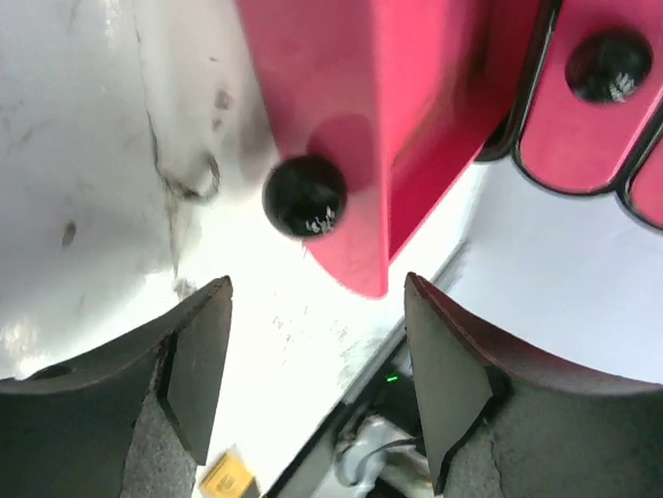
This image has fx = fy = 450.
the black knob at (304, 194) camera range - 0.149 m
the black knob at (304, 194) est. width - 0.028 m
